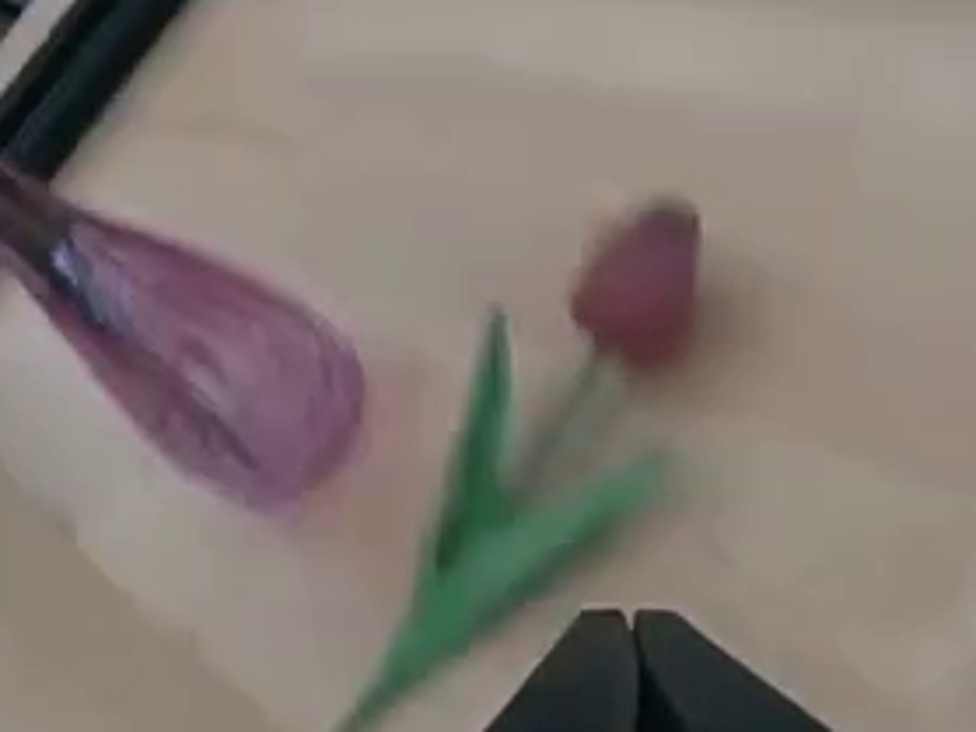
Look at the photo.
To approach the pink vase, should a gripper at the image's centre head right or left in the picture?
left
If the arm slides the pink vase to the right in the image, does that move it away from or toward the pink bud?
toward
